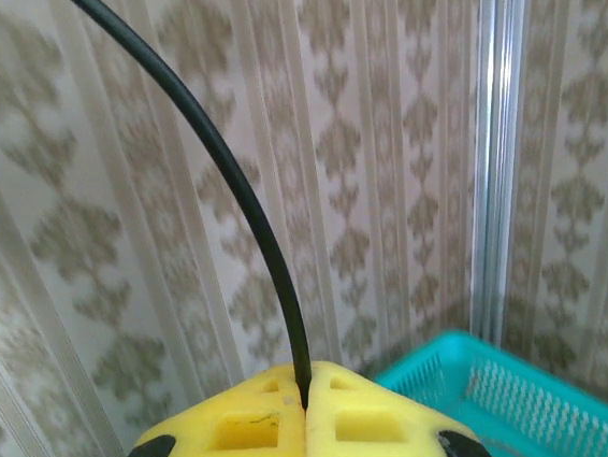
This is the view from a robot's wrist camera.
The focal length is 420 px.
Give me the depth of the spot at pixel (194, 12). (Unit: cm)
About 34.6 centimeters.
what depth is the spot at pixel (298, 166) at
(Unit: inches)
About 17.7 inches.
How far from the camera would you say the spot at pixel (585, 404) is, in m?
About 0.501 meters.
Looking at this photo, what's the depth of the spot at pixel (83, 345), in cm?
About 36.1 centimeters.
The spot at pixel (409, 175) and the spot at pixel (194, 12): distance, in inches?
About 13.3 inches.
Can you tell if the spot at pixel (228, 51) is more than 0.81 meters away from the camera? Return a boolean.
False
